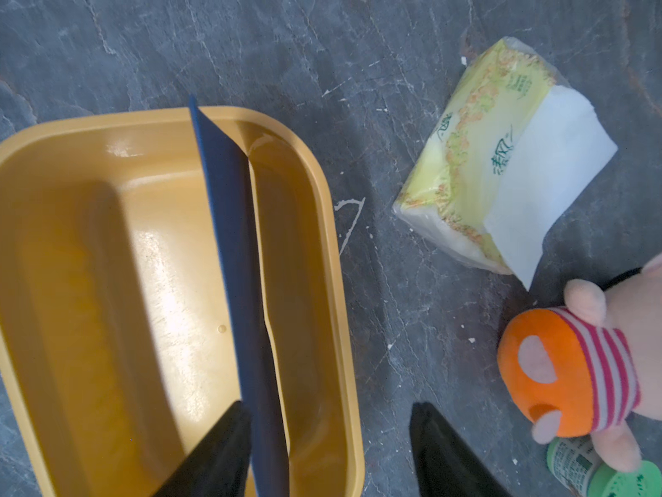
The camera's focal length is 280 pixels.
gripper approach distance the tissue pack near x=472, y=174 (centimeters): 12.2
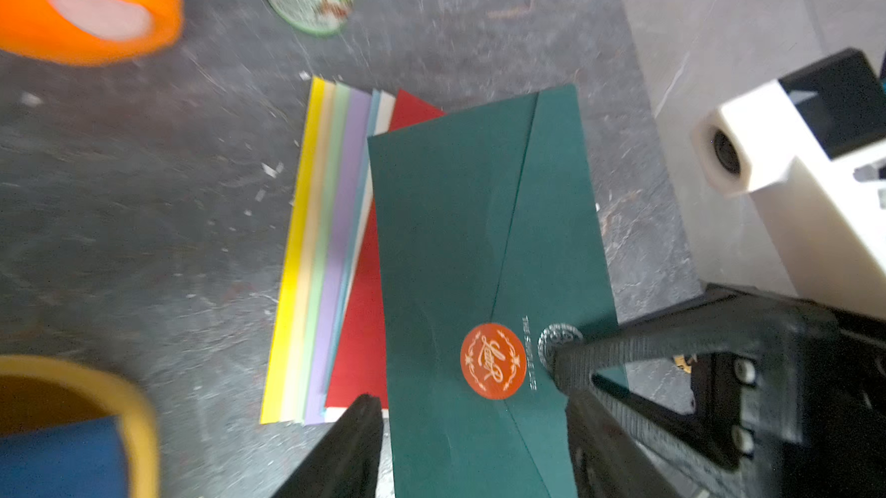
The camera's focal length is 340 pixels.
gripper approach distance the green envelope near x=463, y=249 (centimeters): 6.4
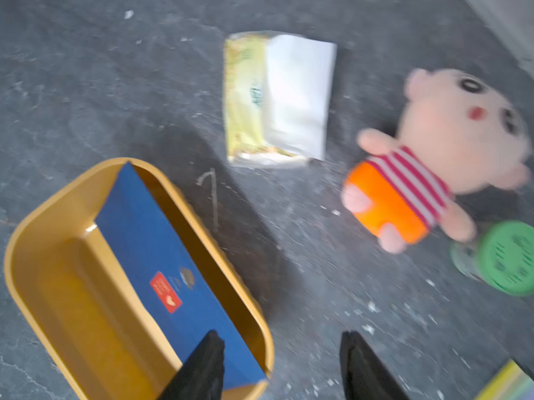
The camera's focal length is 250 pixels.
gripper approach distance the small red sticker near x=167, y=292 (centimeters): 12.1
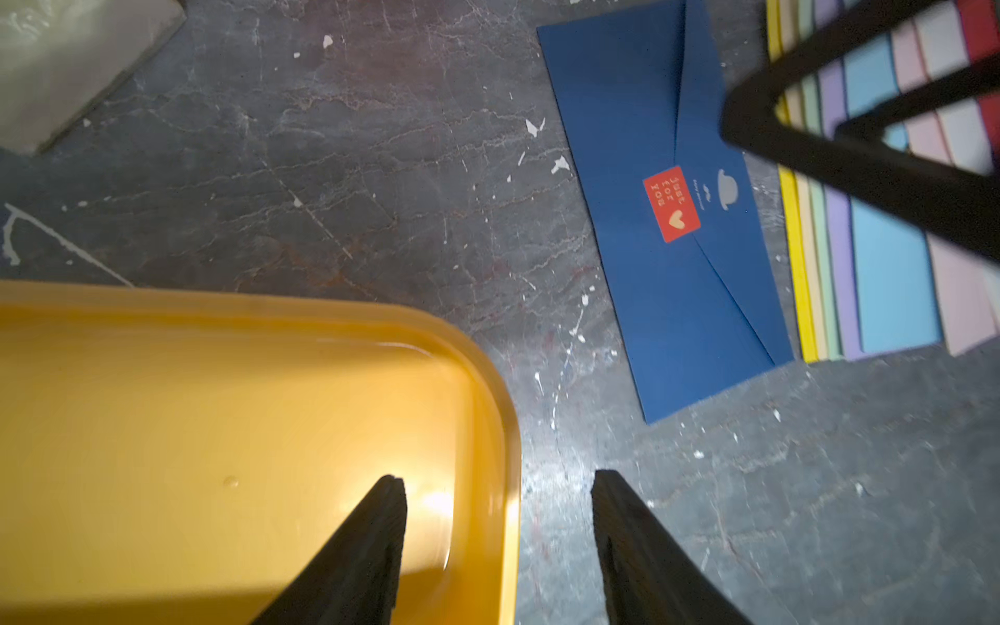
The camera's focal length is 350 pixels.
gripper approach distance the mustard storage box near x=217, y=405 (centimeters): 6.3
